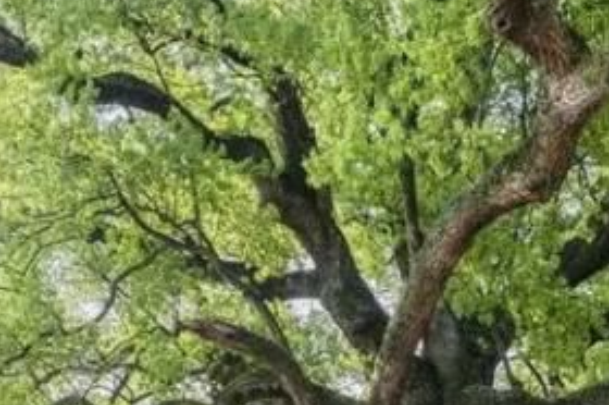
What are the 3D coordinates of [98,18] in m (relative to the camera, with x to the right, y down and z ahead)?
(-2.12, -1.88, 9.13)

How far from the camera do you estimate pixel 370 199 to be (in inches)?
356

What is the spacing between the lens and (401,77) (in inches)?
323

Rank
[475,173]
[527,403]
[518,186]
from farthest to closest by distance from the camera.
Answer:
[527,403]
[475,173]
[518,186]

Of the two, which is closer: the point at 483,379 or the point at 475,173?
the point at 475,173

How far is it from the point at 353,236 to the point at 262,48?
4303mm

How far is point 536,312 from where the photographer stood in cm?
962

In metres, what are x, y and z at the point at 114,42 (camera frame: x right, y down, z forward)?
(-2.15, -1.79, 9.99)

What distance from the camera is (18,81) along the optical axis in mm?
10336

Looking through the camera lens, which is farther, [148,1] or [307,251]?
[307,251]

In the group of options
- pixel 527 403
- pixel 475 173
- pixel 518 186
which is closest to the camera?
pixel 518 186

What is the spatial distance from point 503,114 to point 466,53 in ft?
8.08

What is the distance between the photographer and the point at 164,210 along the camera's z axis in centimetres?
989

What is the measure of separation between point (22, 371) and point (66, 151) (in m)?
3.76

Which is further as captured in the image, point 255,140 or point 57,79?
point 255,140

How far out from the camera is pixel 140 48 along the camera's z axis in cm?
1037

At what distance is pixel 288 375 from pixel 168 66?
13.4 ft

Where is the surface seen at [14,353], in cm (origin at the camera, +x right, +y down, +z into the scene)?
(-363, 189, 1079)

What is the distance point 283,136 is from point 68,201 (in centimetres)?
355

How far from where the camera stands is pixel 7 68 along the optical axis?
11.9 meters

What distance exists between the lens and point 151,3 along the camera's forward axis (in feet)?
32.2

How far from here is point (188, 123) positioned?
9855 mm

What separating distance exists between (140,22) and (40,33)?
42.8 inches
